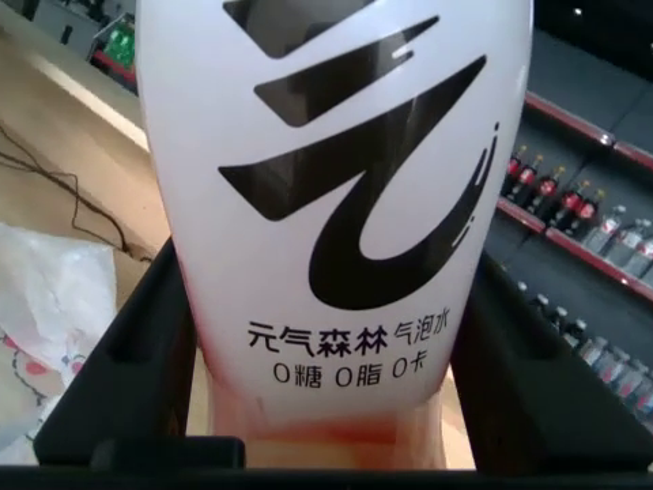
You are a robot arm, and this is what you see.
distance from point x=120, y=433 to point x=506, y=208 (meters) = 1.937
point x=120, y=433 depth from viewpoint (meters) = 0.063
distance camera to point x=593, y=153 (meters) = 1.873
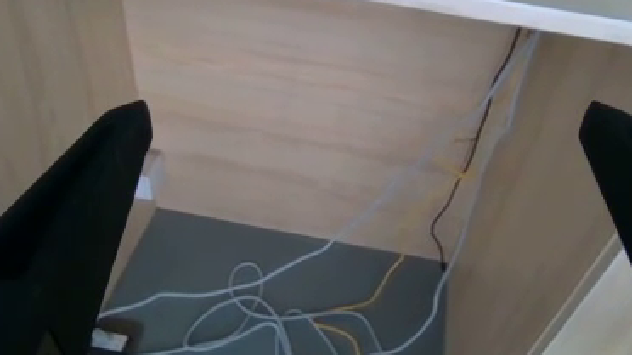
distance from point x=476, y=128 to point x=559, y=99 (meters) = 0.306
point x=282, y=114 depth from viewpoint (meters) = 1.120
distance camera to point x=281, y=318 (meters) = 1.245
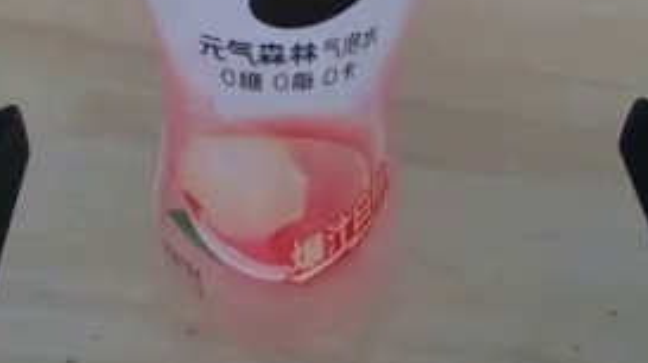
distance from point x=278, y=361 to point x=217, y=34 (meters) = 0.113
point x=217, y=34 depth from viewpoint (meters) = 0.144
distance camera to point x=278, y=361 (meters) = 0.225
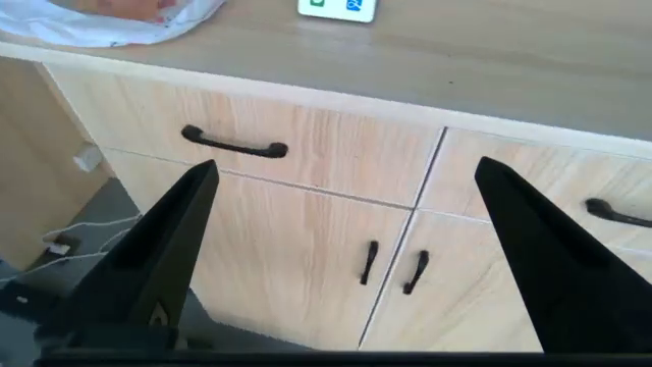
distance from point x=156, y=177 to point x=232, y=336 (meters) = 0.794
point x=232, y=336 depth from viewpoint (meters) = 1.102
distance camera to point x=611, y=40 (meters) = 0.448
